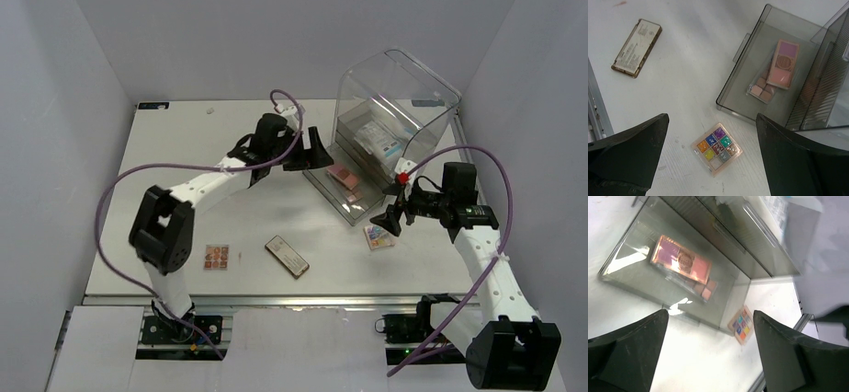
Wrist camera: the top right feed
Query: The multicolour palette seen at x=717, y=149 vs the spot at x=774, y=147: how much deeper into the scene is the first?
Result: 19.0 cm
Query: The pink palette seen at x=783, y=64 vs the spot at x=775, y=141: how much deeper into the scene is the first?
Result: 21.8 cm
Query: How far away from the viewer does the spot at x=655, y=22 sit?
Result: 35.9 cm
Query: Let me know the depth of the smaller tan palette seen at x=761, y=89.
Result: 32.3 cm
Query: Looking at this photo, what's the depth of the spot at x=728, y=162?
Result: 29.1 cm
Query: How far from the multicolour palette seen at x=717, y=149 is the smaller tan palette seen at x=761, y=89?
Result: 14.6 cm
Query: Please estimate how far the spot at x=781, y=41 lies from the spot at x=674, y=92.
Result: 24.8 cm
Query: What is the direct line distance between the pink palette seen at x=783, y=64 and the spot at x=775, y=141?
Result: 25.7 cm
